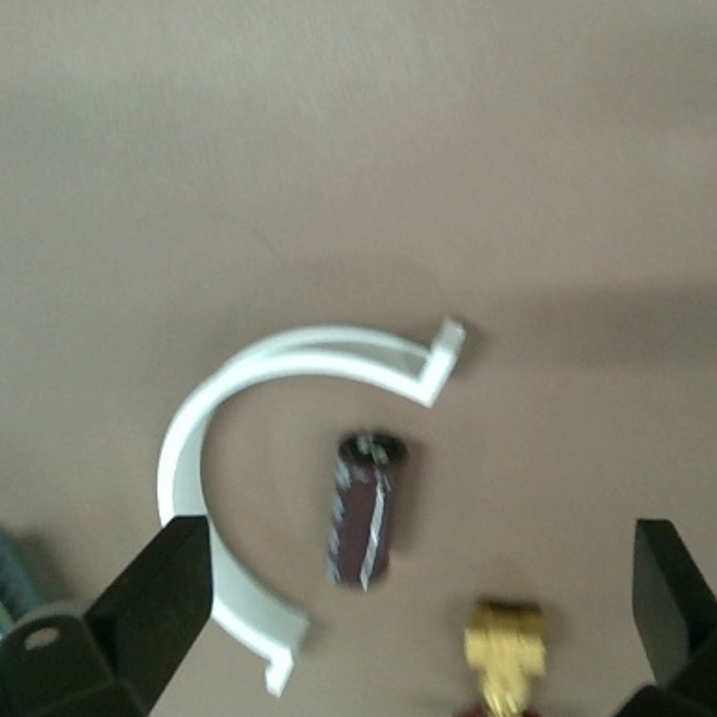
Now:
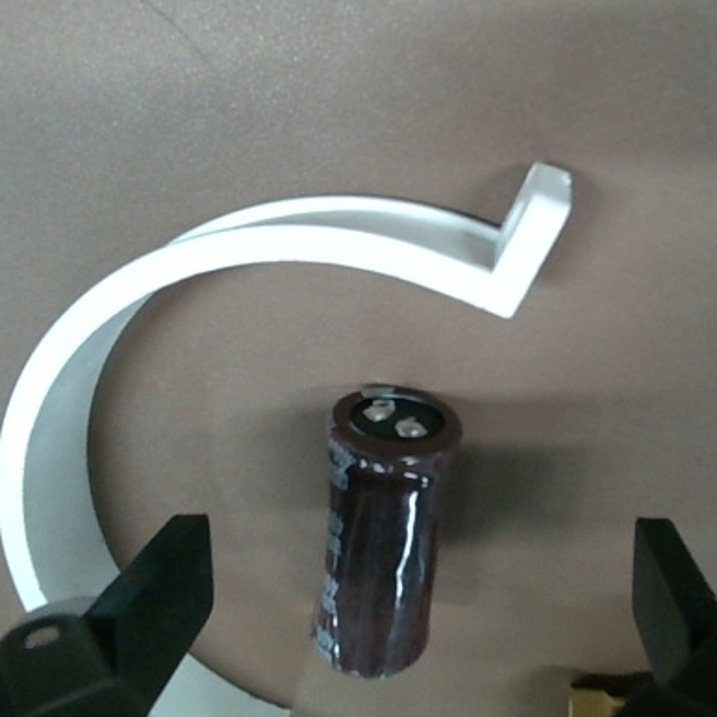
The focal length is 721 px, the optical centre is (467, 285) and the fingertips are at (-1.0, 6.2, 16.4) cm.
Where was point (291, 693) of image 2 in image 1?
[310, 603]
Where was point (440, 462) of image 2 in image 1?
[396, 477]
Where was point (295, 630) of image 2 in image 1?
[314, 565]
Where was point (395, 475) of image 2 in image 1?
[370, 481]
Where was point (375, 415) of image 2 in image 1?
[362, 448]
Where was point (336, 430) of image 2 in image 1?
[340, 456]
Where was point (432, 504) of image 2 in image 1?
[390, 498]
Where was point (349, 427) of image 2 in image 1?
[347, 452]
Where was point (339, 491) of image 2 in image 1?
[340, 488]
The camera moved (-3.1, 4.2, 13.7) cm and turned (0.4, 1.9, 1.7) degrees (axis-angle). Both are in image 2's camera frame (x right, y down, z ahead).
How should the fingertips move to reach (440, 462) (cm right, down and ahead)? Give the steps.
Match in image 1: (396, 477)
Lens distortion: small
Corrected for the turn = (396, 477) rotated by (-0.4, -1.9, -1.7) degrees = (377, 486)
Parallax in x = 377 − 440 = -63 px
Pixels from centre = 377 − 467 = -90 px
Depth = (focal length × move right − pixels from centre × move ahead) ÷ parallax = (721 × (-3.1) − (-90) × 13.7) ÷ (-63) = (-2235.1 − (-1233)) ÷ (-63) = -1002.1 ÷ (-63) = 15.9 cm
Right of the camera = (x − centre x) × depth ÷ focal length = (440 − 467) × 15.9 ÷ 721 = -0.6 cm
Down from the camera = (y − centre y) × depth ÷ focal length = (462 − 285) × 15.9 ÷ 721 = 3.9 cm
From the fingertips = (right, down, depth) − fingertips = (-0.6, 3.9, 15.9) − (-1.0, 6.2, 16.4) = (0.4, -2.3, -0.5) cm
Between the fingers? no
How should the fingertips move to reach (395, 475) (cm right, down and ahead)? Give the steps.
Match in image 1: (370, 481)
Lens distortion: small
Corrected for the turn = (370, 481) rotated by (-0.4, -1.9, -1.7) degrees = (351, 491)
Parallax in x = 351 − 395 = -44 px
Pixels from centre = 351 − 467 = -116 px
Depth = (focal length × move right − pixels from centre × move ahead) ÷ parallax = (721 × (-3.1) − (-116) × 13.7) ÷ (-44) = (-2235.1 − (-1589.2)) ÷ (-44) = -645.9 ÷ (-44) = 14.7 cm
Right of the camera = (x − centre x) × depth ÷ focal length = (395 − 467) × 14.7 ÷ 721 = -1.5 cm
Down from the camera = (y − centre y) × depth ÷ focal length = (475 − 285) × 14.7 ÷ 721 = 3.9 cm
From the fingertips = (right, down, depth) − fingertips = (-1.5, 3.9, 14.7) − (-1.0, 6.2, 16.4) = (-0.5, -2.3, -1.7) cm
Between the fingers? no
